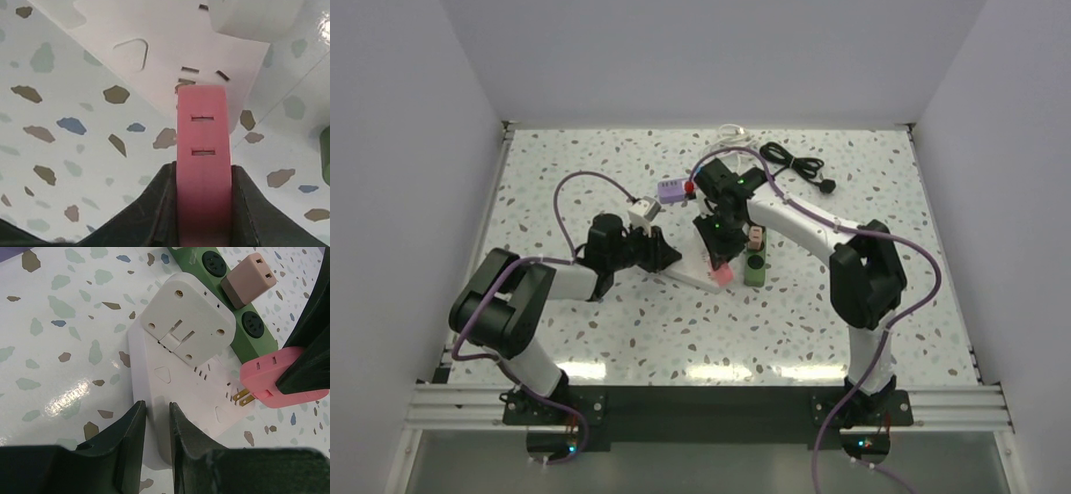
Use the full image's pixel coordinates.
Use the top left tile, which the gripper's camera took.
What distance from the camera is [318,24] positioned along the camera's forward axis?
0.181 meters

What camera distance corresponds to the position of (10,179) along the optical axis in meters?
0.313

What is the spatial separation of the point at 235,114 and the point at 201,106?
0.056 m

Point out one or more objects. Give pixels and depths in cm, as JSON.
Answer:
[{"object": "pink plug", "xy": [203, 172], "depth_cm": 12.0}]

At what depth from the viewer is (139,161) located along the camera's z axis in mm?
266

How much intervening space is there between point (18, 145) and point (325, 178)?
0.199 meters

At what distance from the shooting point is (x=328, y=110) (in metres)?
0.206

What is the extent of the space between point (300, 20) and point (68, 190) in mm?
202

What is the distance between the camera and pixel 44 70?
0.791 ft

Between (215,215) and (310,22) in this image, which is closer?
(215,215)

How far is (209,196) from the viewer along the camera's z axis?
11.6 cm

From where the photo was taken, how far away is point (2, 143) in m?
0.289

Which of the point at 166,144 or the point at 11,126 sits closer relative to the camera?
the point at 166,144

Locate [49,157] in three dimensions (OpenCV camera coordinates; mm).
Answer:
(-76, 23, 286)

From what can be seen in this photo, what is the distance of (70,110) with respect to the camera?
254mm

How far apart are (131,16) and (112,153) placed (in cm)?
12.5

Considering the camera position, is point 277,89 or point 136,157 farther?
point 136,157

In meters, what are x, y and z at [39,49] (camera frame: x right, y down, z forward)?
(-0.068, -0.040, 0.233)
